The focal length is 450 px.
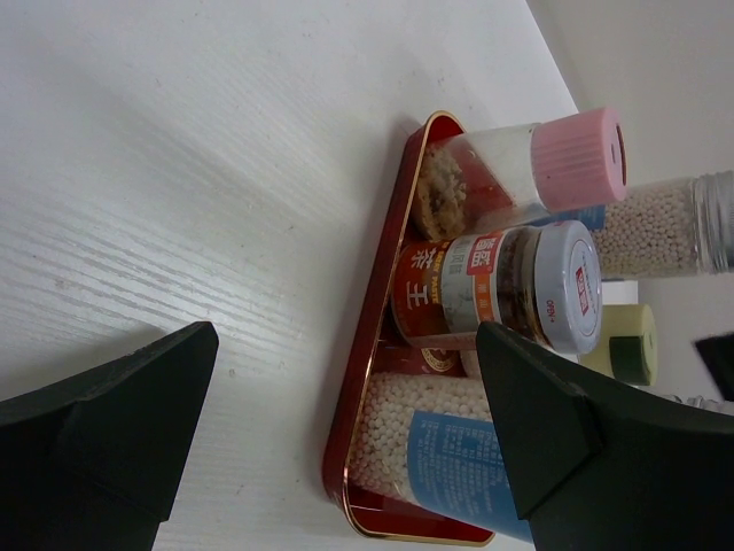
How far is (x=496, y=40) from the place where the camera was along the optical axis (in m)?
0.396

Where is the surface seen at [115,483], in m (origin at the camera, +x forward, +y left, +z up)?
(0.092, 0.051, -0.042)

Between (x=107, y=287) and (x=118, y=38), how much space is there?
0.086m

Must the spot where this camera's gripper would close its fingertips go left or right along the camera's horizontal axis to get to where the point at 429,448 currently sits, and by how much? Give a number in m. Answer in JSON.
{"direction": "right", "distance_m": 0.033}

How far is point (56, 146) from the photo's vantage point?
0.137 m

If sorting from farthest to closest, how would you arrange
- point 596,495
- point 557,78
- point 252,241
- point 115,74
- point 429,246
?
point 557,78 > point 429,246 > point 252,241 > point 115,74 > point 596,495

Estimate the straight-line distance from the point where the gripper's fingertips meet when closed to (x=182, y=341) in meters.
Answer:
0.051

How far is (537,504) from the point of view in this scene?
0.324 feet

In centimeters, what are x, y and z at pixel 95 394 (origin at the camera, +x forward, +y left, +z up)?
(8.7, 5.2, -2.2)

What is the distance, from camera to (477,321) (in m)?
0.211

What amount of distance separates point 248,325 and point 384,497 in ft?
0.385

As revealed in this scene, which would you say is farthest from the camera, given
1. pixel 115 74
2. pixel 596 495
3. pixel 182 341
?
pixel 115 74

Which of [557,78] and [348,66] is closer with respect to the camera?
[348,66]

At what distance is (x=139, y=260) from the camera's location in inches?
6.04

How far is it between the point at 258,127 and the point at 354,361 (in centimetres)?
11.7

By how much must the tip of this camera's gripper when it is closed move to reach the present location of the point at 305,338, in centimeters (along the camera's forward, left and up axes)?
(5.9, 2.0, -0.9)

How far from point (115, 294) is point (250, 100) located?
0.330 feet

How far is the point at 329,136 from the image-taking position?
22.8cm

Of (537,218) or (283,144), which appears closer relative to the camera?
(283,144)

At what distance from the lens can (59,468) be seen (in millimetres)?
76

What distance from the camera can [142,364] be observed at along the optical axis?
105 mm

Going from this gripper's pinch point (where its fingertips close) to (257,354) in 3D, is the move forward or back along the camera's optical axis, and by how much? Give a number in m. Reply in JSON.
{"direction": "forward", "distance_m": 0.038}

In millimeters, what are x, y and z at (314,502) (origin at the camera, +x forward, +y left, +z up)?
(205, 20, -102)

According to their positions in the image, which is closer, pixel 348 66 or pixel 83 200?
pixel 83 200

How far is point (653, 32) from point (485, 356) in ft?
1.749

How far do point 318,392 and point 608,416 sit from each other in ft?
0.511

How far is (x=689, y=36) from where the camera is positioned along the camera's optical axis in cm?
47.7
